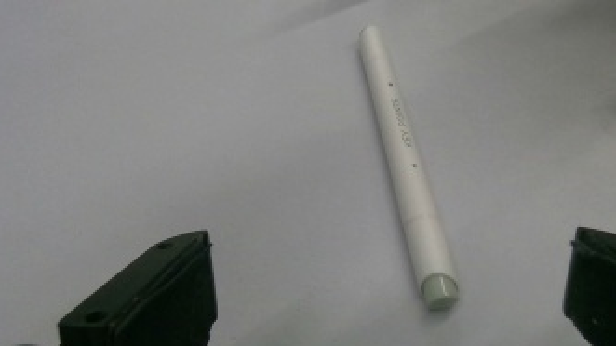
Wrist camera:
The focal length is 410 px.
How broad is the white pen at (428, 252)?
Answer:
Approximately 1.2 centimeters
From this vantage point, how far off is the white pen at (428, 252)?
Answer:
Approximately 13.0 centimeters
